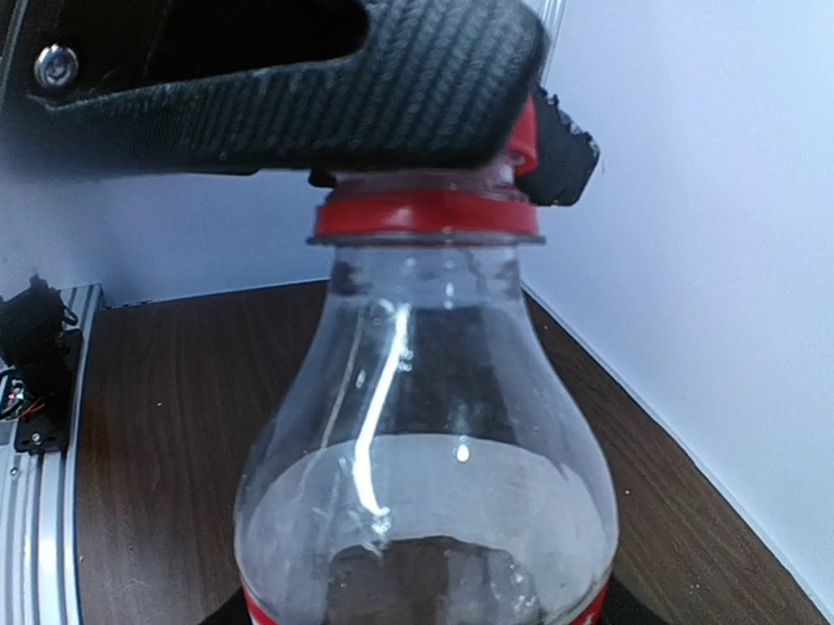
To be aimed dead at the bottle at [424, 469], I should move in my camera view up.
